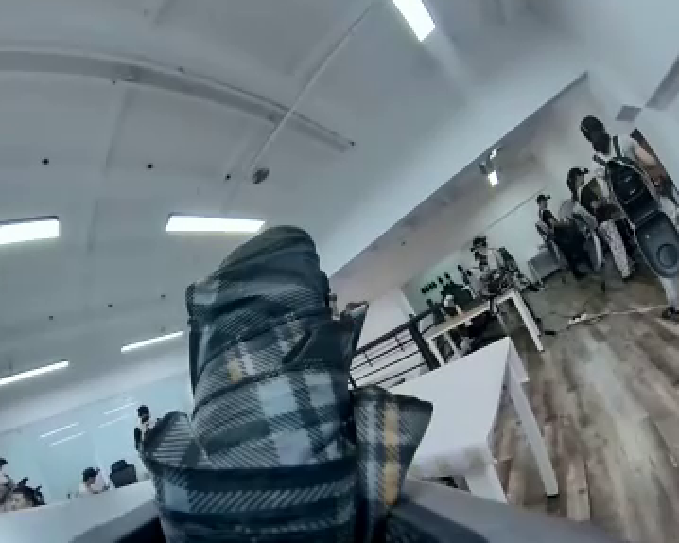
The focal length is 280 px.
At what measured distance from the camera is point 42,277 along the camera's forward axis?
2.80 meters

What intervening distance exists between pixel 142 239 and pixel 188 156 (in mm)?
1547

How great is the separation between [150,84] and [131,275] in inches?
129.30

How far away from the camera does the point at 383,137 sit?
4.07 metres

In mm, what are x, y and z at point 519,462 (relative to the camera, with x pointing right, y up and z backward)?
(1155, -1073, -1406)

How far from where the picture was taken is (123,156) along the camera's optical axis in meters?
2.52

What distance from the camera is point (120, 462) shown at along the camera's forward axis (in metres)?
3.47

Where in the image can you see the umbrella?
[261, 462]

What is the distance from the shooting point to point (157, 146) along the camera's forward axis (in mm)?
2720

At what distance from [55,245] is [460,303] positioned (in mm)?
5610

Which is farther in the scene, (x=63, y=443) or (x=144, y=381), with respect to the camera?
(x=144, y=381)

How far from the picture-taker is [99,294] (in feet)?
12.70

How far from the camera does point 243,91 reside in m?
2.64

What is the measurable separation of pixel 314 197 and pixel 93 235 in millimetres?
3375

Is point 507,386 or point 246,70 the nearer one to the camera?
point 507,386

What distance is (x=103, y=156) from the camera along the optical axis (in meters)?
2.34

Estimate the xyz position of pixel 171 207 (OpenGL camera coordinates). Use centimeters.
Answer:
(-227.9, 98.6, -356.4)

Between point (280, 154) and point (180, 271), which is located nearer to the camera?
point (280, 154)
